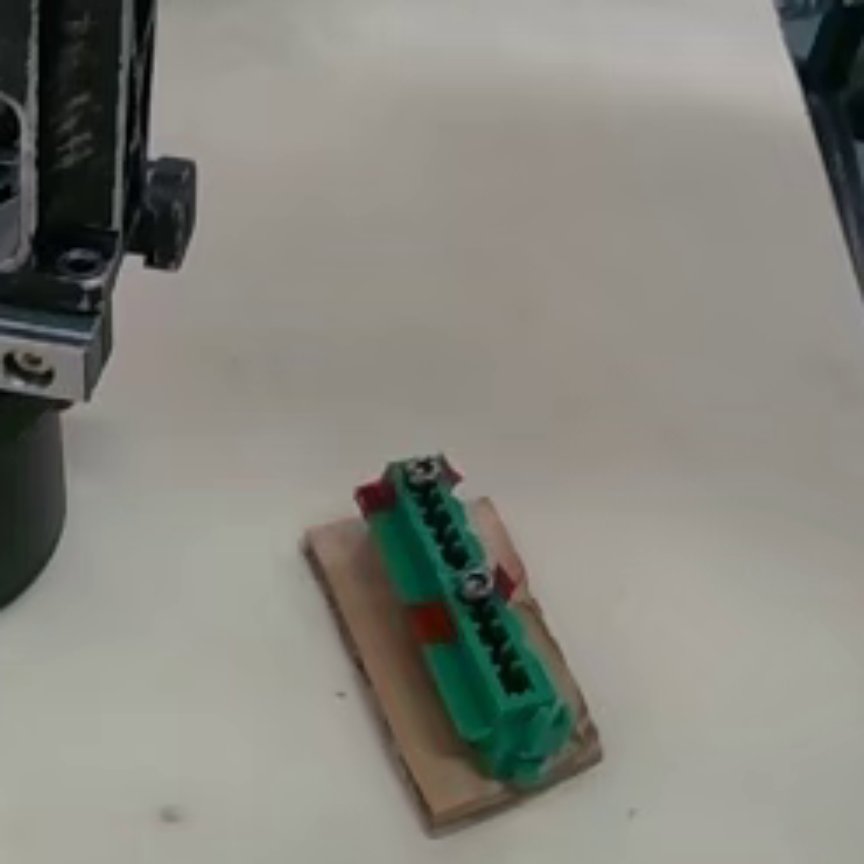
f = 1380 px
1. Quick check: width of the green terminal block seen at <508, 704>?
13 millimetres
